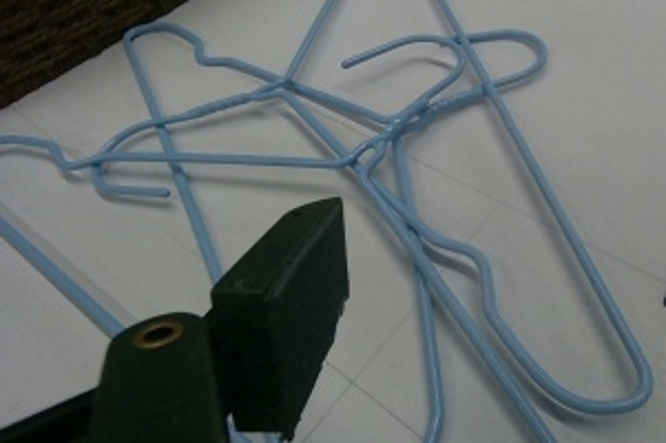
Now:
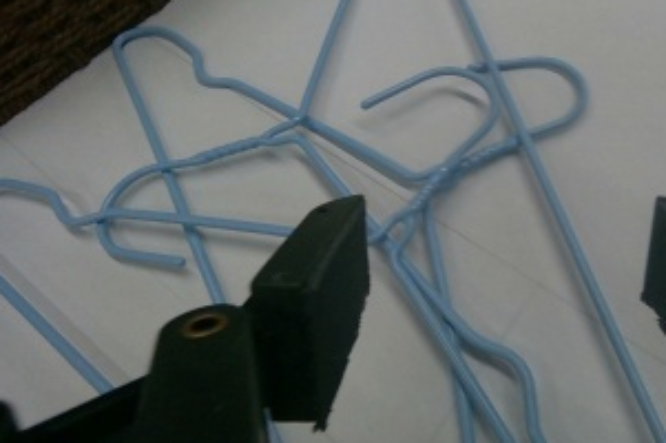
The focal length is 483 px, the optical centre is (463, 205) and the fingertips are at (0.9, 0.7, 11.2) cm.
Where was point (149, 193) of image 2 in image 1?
[142, 145]
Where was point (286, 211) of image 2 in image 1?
[269, 152]
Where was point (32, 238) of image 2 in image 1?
[29, 186]
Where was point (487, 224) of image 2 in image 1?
[454, 157]
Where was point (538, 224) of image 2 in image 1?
[501, 154]
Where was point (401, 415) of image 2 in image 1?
[365, 311]
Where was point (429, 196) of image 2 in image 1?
[399, 131]
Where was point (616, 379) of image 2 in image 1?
[575, 276]
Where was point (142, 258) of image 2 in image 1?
[130, 193]
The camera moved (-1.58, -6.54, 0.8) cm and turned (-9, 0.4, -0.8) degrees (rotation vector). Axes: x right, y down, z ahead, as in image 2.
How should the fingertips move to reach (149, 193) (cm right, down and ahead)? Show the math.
Same point in image 1: (142, 145)
Lens distortion: small
Corrected for the turn = (142, 145) rotated by (9, -0.4, 0.8) degrees = (128, 61)
Parallax in y = 61 - 193 = -132 px
Pixels from centre = 61 - 205 = -144 px
Depth = (focal length * move down - pixels from centre * move ahead) / parallax = (483 * (-6.54) - (-144) * 0.8) / (-132) = (-3158.82 - (-115.2)) / (-132) = -3043.62 / (-132) = 23.1 cm
Right of the camera ≈ -15.2 cm
Down from the camera ≈ -0.5 cm
From the fingertips = (right, down, depth) - fingertips = (-15.2, -0.5, 23.1) - (0.9, 0.7, 11.2) = (-16.1, -1.2, 11.9) cm
Would the fingertips close on that exact spot? no
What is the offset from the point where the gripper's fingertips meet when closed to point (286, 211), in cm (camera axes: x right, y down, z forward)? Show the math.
Same point in image 1: (269, 152)
Lens distortion: small
Corrected for the turn = (269, 152) rotated by (9, -0.4, 0.8) degrees = (260, 70)
Parallax in y = 70 - 211 = -141 px
Pixels from centre = 70 - 205 = -135 px
Depth = (focal length * move down - pixels from centre * move ahead) / parallax = (483 * (-6.54) - (-135) * 0.8) / (-141) = (-3158.82 - (-108)) / (-141) = -3050.82 / (-141) = 21.6 cm
Right of the camera = (x - centre x) * depth / focal length = (286 - 463) * 21.6 / 483 = -7.9 cm
Down from the camera = (y - centre y) * depth / focal length = (211 - 205) * 21.6 / 483 = 0.3 cm
From the fingertips = (right, down, depth) - fingertips = (-7.9, 0.3, 21.6) - (0.9, 0.7, 11.2) = (-8.8, -0.4, 10.4) cm
Would the fingertips close on that exact spot? no
